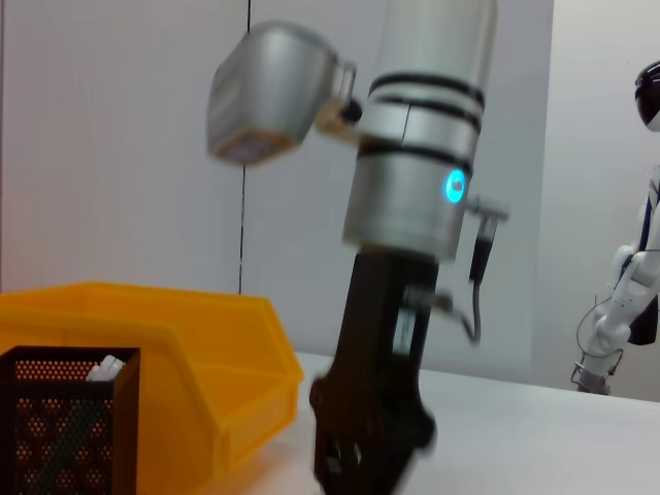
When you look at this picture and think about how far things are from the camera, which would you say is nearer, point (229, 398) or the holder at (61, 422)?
The holder at (61, 422), by the look of it.
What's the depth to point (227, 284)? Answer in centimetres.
I'd say 86.8 cm.
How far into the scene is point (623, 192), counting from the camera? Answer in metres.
About 2.210 m from the camera.
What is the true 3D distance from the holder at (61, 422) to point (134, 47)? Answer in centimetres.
I get 47.2 cm.
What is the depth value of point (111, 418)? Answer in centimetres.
It's roughly 30.7 cm from the lens.
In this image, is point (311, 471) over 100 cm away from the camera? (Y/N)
N
